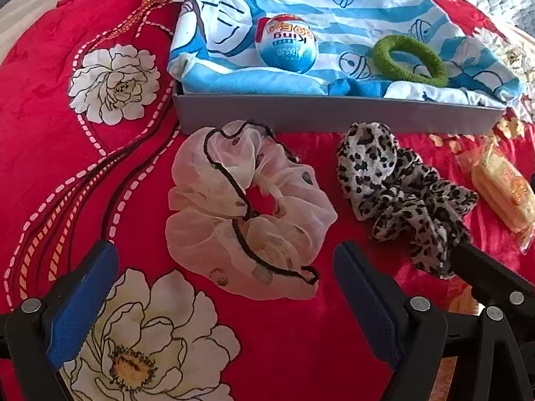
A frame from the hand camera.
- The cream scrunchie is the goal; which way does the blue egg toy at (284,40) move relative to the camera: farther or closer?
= closer
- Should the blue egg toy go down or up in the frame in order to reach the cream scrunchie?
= down
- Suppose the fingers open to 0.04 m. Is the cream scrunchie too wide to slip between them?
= yes
